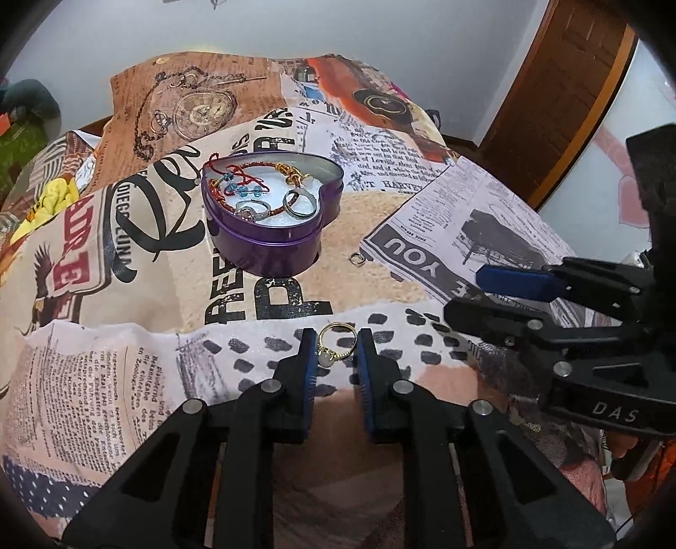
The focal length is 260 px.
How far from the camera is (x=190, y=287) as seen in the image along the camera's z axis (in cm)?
14.1

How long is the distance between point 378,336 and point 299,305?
0.04 metres

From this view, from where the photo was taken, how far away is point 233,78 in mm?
395

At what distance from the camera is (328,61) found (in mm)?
564

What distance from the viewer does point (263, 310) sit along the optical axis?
0.12 metres

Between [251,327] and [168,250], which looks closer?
[251,327]

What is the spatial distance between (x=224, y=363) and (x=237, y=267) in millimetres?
60

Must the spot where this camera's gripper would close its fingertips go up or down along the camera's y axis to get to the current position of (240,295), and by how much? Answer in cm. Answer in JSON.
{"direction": "up", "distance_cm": 2.3}

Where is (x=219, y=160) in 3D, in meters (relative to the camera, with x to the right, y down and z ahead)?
(-0.085, -0.080, 0.159)

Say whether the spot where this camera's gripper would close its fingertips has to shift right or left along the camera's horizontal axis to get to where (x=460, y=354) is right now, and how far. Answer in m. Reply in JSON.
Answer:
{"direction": "right", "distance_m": 0.064}

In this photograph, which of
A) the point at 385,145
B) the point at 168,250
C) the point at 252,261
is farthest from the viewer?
the point at 385,145

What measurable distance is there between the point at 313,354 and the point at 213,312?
0.06 metres

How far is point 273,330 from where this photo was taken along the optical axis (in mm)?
118

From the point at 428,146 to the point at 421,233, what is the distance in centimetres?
18.3

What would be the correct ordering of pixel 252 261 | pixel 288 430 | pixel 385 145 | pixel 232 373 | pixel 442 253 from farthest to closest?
pixel 385 145 → pixel 442 253 → pixel 252 261 → pixel 232 373 → pixel 288 430

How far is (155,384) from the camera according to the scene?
90 mm

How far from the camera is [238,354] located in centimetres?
10.7

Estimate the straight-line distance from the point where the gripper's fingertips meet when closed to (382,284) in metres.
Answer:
0.05

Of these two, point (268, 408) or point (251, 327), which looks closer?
point (268, 408)

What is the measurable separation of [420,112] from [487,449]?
0.73 m

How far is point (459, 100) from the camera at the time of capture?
1463 millimetres

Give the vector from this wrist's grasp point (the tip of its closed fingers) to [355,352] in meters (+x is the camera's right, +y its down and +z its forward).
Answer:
(0.008, 0.003, -0.013)

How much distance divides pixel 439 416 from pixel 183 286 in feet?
0.50

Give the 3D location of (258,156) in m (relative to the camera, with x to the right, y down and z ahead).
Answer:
(-0.061, -0.088, 0.177)

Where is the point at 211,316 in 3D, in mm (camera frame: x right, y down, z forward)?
(-66, 23, 122)

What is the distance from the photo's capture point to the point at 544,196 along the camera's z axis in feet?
2.86

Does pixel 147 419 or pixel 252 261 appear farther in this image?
pixel 252 261
